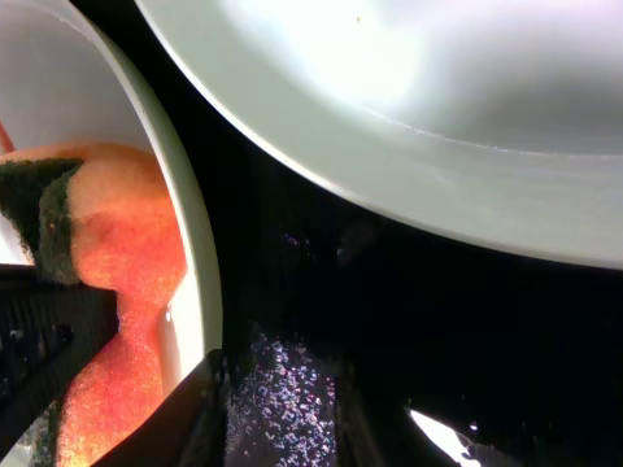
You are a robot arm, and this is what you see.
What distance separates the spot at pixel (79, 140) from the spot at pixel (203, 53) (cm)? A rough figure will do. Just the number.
6
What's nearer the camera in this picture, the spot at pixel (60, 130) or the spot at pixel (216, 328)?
spot at pixel (216, 328)
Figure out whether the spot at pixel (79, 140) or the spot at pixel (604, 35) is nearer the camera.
spot at pixel (604, 35)
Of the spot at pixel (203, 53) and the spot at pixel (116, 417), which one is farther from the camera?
spot at pixel (116, 417)
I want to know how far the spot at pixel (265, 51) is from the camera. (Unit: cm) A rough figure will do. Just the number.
9
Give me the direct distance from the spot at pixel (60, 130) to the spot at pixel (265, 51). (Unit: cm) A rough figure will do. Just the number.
8
